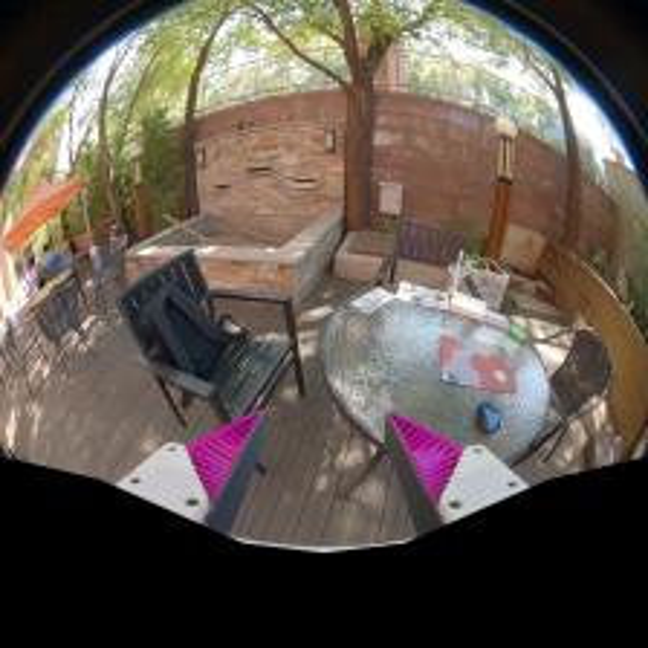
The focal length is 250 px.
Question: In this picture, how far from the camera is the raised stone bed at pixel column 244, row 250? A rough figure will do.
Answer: Estimated at 2.2m.

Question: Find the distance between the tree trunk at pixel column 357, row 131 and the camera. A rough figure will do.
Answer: 2.5m.

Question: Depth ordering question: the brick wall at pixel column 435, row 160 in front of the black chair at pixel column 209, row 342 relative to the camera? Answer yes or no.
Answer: No

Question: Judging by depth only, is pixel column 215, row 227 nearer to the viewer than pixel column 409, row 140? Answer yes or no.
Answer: No

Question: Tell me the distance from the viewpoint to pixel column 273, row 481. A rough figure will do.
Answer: Somewhere near 1.0m.

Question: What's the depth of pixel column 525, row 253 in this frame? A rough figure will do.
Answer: Somewhere near 2.8m.

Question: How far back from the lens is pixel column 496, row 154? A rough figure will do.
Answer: Close to 2.3m.

